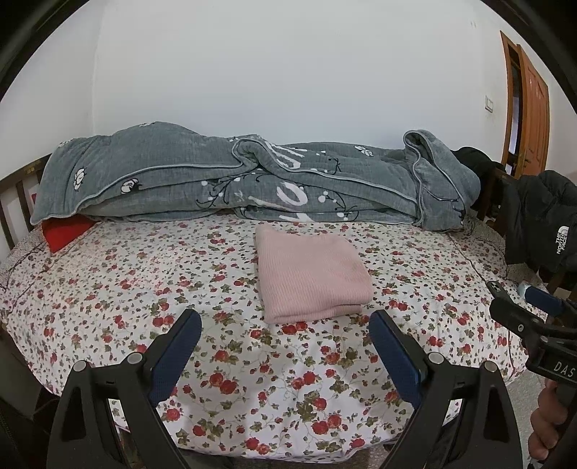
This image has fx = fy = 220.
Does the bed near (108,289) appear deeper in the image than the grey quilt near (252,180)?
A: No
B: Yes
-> A
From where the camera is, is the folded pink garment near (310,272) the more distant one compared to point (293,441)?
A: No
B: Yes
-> B
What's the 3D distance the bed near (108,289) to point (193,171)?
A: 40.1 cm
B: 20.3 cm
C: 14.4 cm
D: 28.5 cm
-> A
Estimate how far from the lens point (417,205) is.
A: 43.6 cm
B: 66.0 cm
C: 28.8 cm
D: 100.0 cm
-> B
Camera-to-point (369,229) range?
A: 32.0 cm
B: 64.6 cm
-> B
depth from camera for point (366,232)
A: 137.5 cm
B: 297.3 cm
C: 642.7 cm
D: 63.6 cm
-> D
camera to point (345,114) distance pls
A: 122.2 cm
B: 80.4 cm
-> B
